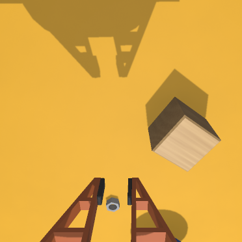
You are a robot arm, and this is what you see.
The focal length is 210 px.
What is the remaining forward travel for the fingers to reach the nut at [111, 206], in mm? Reply in plain English. Answer: 69 millimetres from the fingertips.
I need the offset from my fingertips to the block at [181, 135] along my own left/right, up/down and forward/back axes. Answer in mm. Reply in plain English. Answer: Approximately 43 millimetres to the right, 11 millimetres up and 34 millimetres forward.
What's the sideways correction so the jaws line up with the nut at [111, 206], in mm? Reply in plain English. Answer: Around 15 millimetres to the left.
Measure how far the nut at [111, 206] sits above or below the gripper's centerline in the wrist view. Answer in mm. Reply in plain English. Answer: Move 96 millimetres down.
